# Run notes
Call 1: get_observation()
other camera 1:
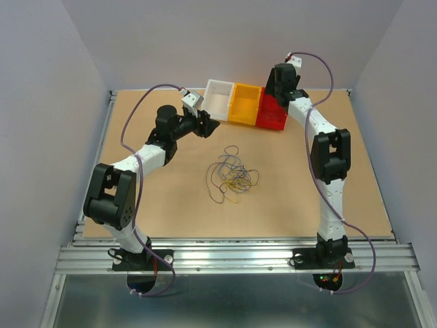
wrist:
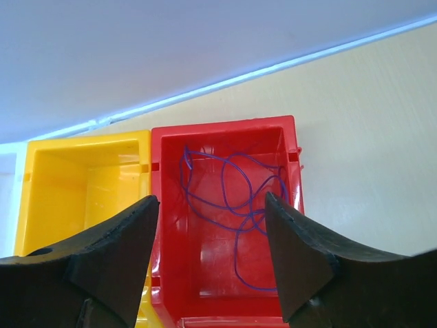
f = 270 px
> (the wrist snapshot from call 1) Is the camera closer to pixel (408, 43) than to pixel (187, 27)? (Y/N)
N
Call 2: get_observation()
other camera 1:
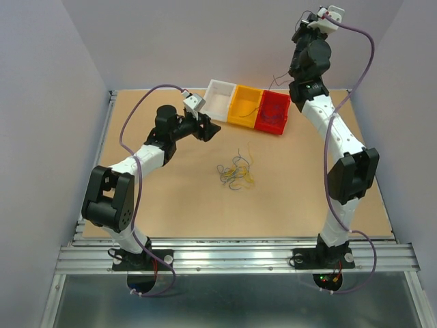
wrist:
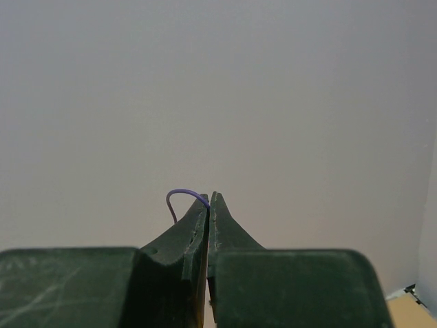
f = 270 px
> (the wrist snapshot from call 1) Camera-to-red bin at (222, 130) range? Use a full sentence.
The red bin at (222, 130) appears at a camera distance of 228 mm.
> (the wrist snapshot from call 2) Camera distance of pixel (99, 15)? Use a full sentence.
From where the picture was taken, pixel (99, 15) is about 269 mm away.
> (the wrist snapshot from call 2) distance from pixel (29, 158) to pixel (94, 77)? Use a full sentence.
The vector from pixel (29, 158) to pixel (94, 77) has a length of 122 mm.
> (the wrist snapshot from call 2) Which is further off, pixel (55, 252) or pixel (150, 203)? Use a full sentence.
From the camera's viewpoint, the farther of pixel (55, 252) and pixel (150, 203) is pixel (150, 203).
